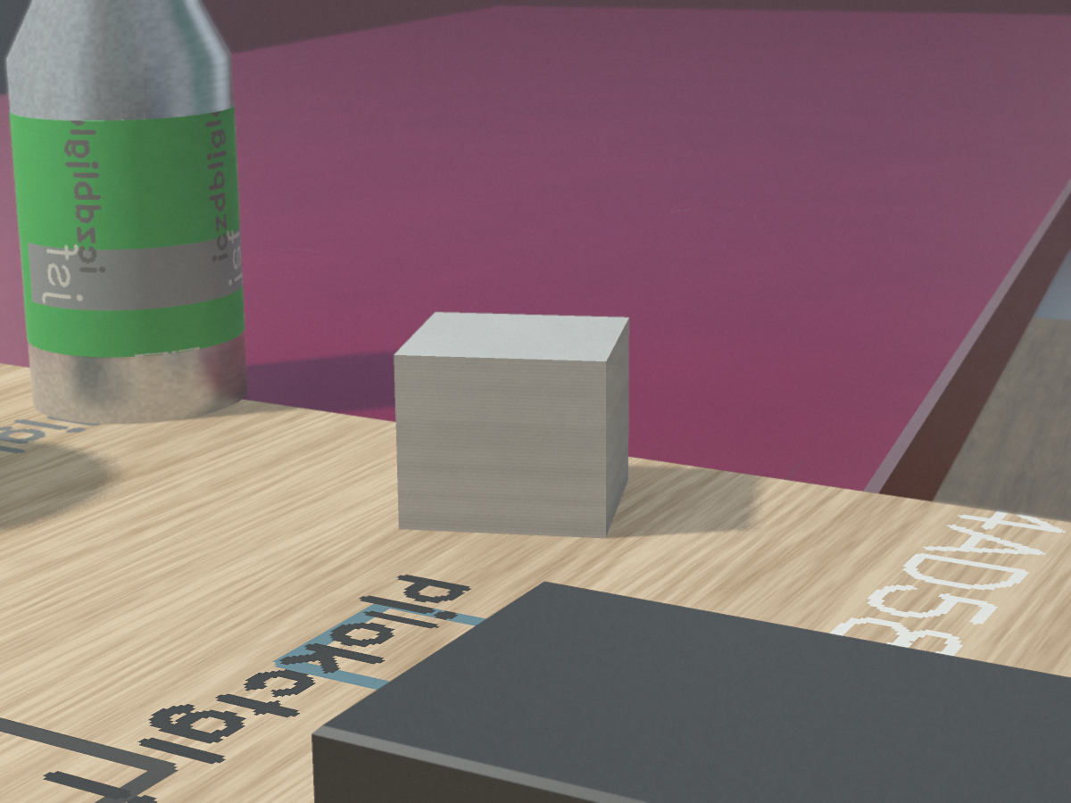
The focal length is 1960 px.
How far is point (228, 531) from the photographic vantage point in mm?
357

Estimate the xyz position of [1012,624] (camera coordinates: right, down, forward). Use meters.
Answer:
(0.075, 0.035, 0.310)

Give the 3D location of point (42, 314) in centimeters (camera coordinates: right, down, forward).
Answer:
(-10.8, -1.9, 42.8)

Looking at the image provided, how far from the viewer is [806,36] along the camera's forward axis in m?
1.432

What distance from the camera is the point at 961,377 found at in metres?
0.492

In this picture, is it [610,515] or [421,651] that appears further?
[610,515]

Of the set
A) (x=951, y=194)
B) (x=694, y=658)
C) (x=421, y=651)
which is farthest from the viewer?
(x=951, y=194)

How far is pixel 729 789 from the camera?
19.0cm

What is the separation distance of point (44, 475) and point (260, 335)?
131mm

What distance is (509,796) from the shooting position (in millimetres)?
194

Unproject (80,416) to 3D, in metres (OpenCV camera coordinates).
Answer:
(-0.099, 0.003, 0.429)

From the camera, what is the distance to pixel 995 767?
19.4 centimetres

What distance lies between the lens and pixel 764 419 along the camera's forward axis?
433 mm

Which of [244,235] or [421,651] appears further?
[244,235]

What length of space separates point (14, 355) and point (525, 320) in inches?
7.01

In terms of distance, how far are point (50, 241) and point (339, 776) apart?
24.4 centimetres

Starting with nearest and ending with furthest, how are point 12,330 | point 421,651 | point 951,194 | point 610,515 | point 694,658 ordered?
point 694,658
point 421,651
point 610,515
point 12,330
point 951,194

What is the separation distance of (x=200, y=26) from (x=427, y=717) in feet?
0.825

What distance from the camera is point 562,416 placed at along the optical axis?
347 millimetres

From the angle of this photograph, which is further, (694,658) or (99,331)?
(99,331)

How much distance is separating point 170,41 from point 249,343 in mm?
112

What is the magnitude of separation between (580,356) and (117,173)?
0.124 metres

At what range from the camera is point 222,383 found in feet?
1.436
